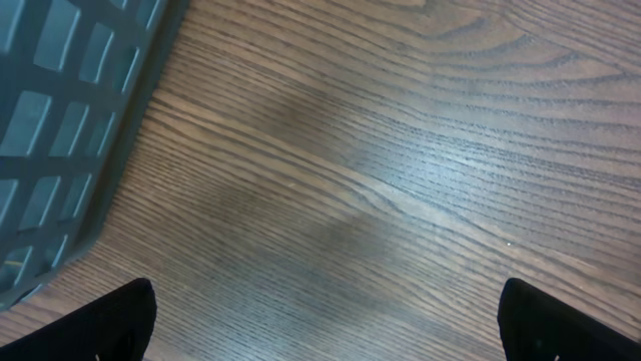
The displacement from the fingertips to the grey basket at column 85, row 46 in the end-effector frame is 10cm left, 6cm up and 8cm forward.
